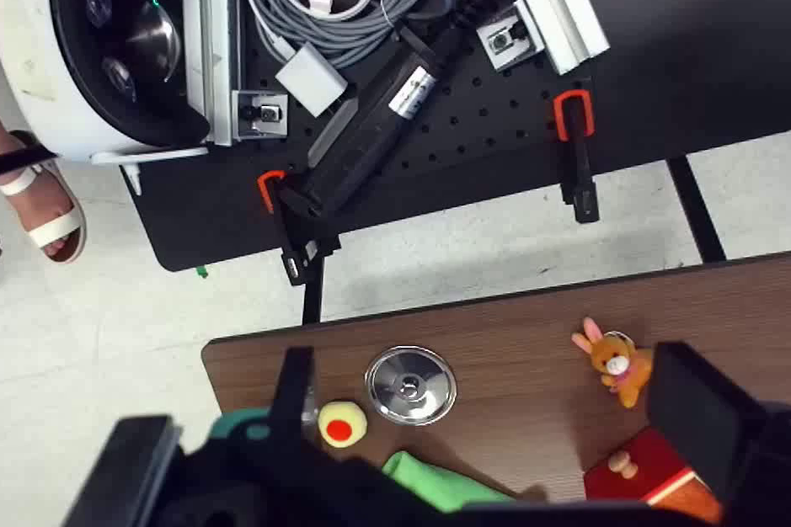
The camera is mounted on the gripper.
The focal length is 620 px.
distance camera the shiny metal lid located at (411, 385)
I'd estimate 66.2 cm.
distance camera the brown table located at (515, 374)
I'd estimate 64.1 cm.
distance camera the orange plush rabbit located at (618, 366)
I'd estimate 58.6 cm.
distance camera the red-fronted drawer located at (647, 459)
I'd estimate 59.2 cm.
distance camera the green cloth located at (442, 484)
I'd estimate 66.9 cm.
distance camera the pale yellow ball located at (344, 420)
I'd estimate 66.5 cm.
